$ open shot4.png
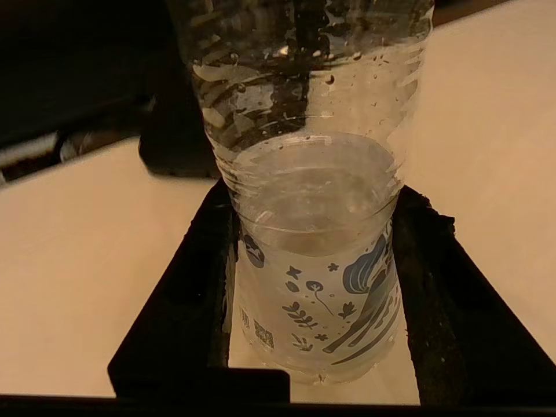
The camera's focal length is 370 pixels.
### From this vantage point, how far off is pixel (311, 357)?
~131mm

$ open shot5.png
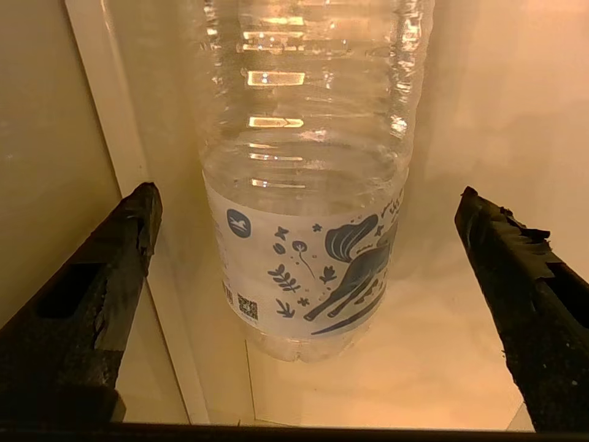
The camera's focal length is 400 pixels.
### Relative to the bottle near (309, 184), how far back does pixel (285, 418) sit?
~191mm

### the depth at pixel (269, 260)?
~126mm

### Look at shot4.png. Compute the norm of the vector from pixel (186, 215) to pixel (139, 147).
~63mm

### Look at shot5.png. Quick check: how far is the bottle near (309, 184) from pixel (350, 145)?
~18mm

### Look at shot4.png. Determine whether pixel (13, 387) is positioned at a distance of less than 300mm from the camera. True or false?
true

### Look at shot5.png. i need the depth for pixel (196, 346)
~177mm

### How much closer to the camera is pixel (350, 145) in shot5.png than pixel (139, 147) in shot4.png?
133mm

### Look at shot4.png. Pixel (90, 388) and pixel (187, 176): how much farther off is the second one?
~61mm

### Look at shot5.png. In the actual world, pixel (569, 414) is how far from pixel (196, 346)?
~141mm

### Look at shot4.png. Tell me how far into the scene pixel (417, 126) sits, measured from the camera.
~267mm

